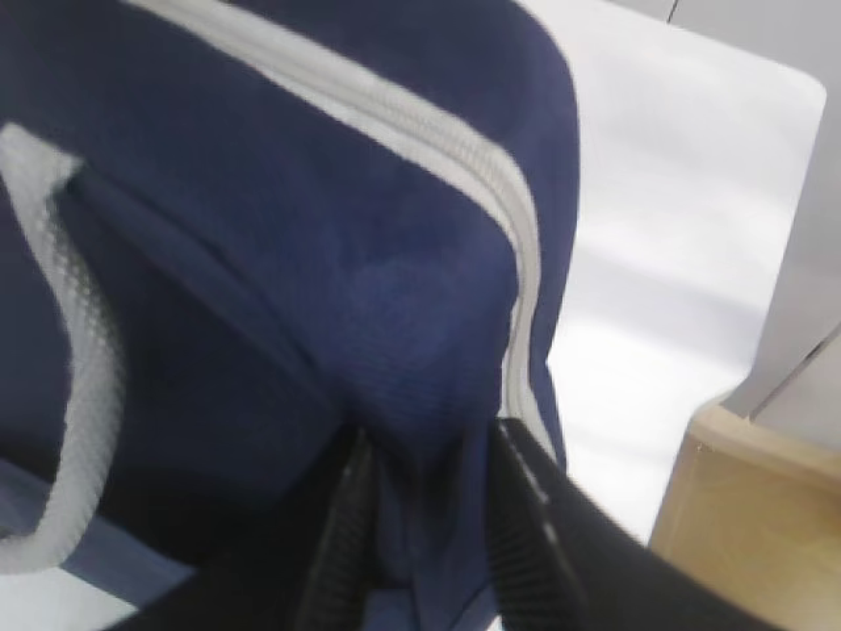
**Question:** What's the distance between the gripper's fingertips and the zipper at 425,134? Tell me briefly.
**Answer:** Close to 0.062 m.

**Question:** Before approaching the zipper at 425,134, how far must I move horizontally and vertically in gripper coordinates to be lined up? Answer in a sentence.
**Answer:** It's 0.002 m left and 0.057 m up.

